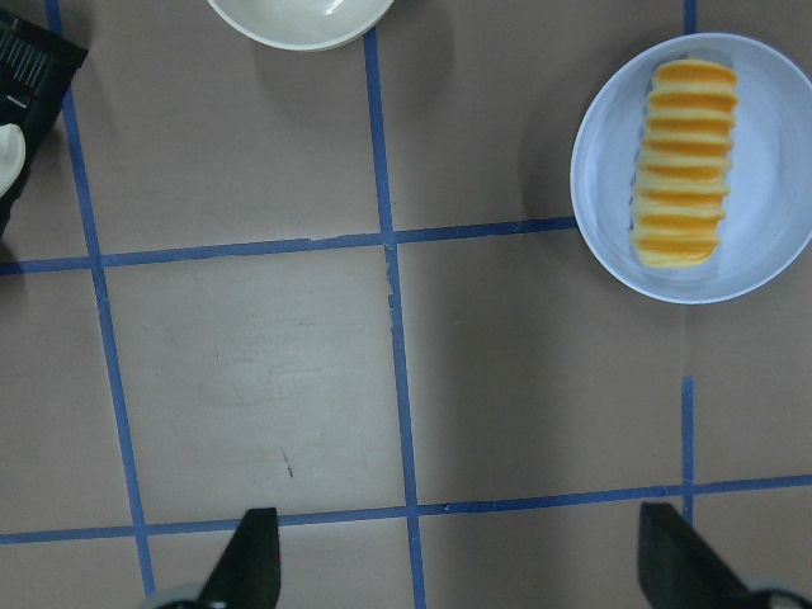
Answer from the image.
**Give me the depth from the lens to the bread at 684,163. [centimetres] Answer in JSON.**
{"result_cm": 42.1}

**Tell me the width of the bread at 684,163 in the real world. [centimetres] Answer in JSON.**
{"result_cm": 6.3}

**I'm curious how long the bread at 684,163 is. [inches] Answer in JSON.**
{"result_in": 5.9}

